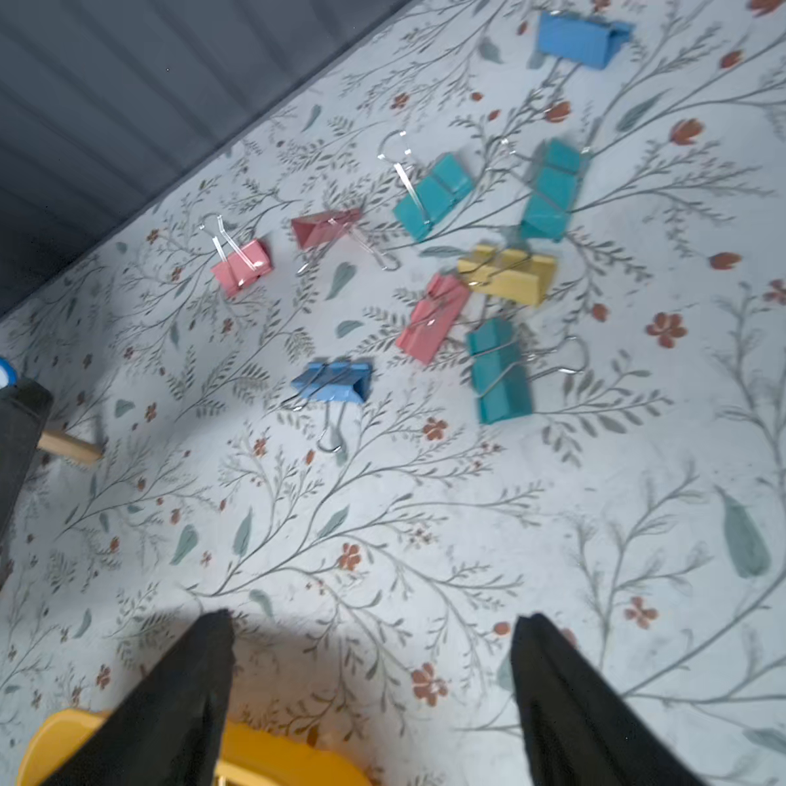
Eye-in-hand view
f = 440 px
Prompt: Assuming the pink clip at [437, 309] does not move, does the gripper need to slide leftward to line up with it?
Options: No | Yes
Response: No

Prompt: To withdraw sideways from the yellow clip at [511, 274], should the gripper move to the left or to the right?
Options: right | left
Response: left

